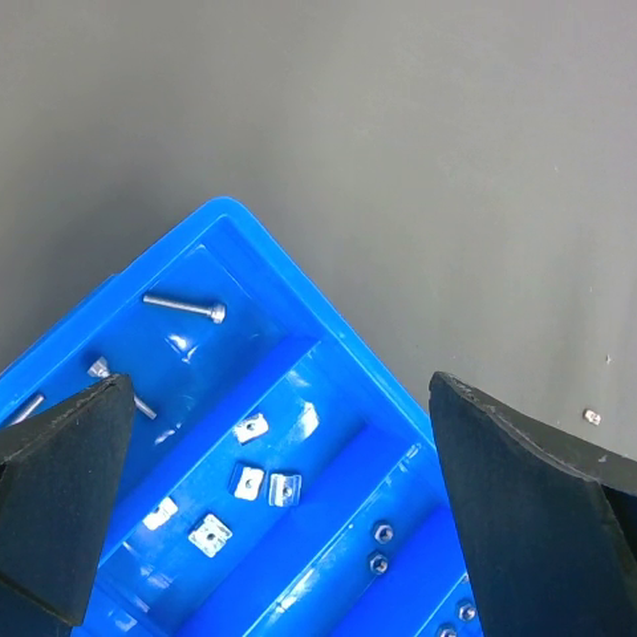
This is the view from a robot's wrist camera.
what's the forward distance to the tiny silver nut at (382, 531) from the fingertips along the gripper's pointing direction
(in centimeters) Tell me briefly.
About 3.5 centimeters.
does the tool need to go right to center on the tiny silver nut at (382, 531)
yes
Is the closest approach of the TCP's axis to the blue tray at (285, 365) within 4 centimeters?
no
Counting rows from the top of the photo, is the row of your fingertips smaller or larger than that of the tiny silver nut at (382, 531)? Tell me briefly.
The row number is smaller for the fingertips.
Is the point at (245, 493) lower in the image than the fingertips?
Yes.
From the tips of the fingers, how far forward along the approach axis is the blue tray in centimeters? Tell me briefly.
Still 8.1 centimeters.
